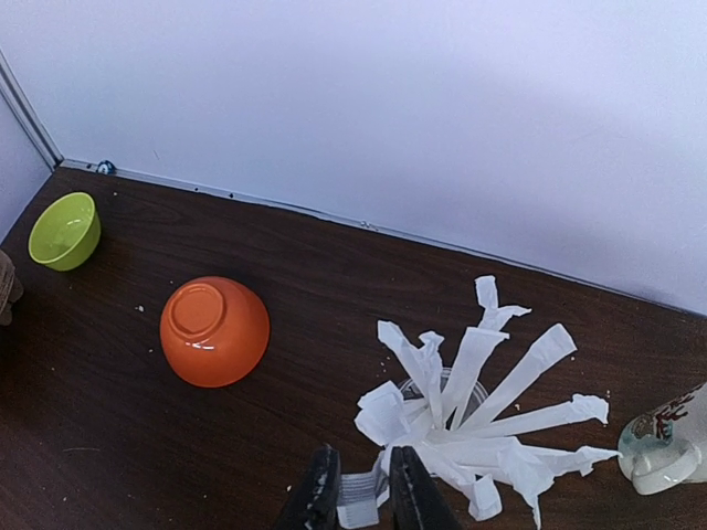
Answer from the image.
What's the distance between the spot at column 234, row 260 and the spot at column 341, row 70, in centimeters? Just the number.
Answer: 23.8
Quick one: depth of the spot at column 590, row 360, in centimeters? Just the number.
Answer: 34.7
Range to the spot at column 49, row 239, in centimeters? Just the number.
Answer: 39.1
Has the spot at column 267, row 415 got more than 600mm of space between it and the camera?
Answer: No.
